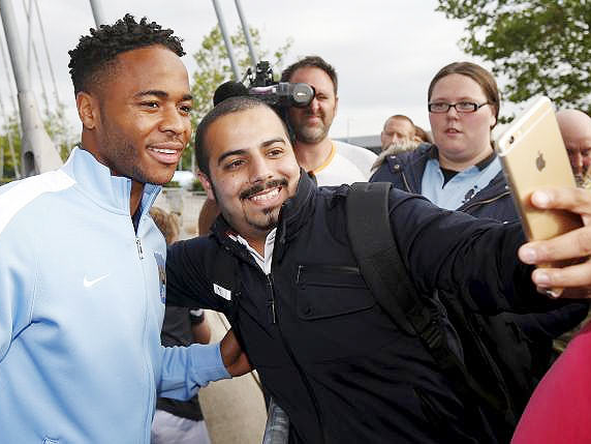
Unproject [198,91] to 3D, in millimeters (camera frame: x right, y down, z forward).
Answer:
(-4075, -5493, 24876)

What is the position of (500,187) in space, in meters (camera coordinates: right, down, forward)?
(1.01, -0.17, 2.89)

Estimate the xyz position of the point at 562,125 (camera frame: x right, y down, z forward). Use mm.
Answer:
(2037, -733, 4465)

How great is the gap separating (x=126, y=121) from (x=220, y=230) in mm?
532

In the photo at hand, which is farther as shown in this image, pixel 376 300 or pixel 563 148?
pixel 376 300

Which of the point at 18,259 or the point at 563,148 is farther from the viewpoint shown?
the point at 18,259

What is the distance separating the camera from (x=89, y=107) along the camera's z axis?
2.03 meters

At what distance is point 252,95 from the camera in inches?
110

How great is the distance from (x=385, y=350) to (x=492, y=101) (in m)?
1.91

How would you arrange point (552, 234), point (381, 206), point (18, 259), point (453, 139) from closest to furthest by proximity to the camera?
point (552, 234)
point (18, 259)
point (381, 206)
point (453, 139)

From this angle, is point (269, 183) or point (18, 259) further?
point (269, 183)

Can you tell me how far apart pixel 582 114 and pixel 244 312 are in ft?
11.8

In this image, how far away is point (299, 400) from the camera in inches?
79.5

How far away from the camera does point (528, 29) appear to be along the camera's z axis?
16426 mm

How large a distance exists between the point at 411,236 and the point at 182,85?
37.3 inches

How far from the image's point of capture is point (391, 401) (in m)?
1.88

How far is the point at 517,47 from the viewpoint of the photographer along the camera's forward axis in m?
16.7

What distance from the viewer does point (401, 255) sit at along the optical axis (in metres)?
1.77

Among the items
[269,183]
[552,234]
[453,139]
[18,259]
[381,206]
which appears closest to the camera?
[552,234]

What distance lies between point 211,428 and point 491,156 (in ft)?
8.00

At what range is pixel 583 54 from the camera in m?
16.1

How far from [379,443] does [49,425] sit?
101 cm

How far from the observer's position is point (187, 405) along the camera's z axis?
3.23m
